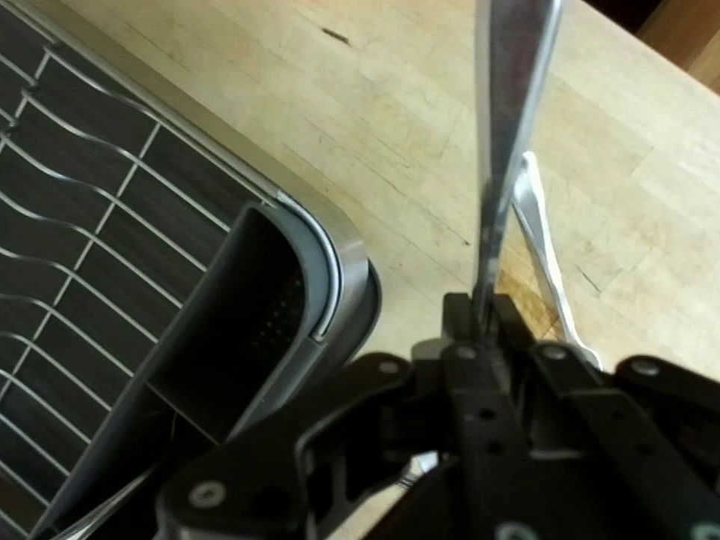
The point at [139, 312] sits 36.9 cm from the camera.
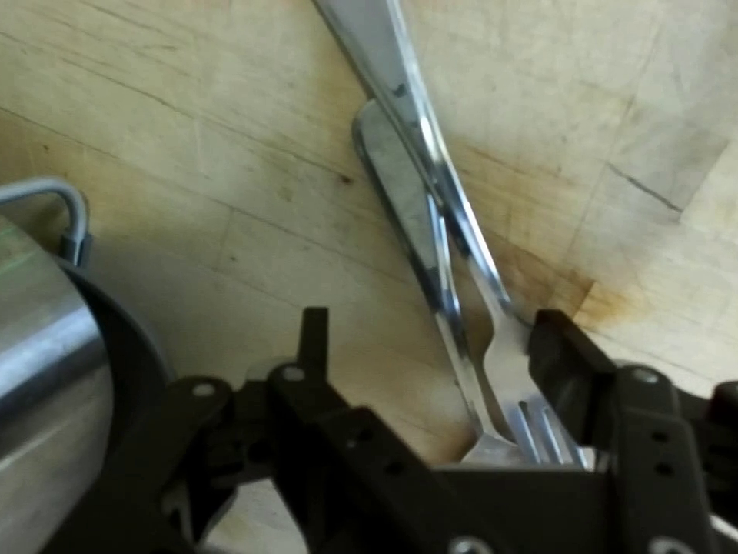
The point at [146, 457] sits 9.2 cm from the camera.
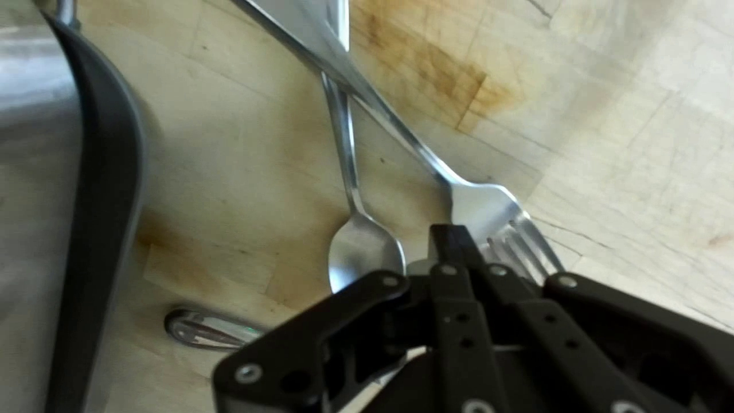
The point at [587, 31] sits 14.9 cm from the camera.
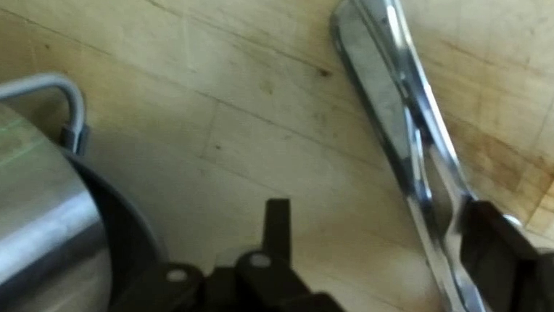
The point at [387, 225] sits 18.2 cm from the camera.
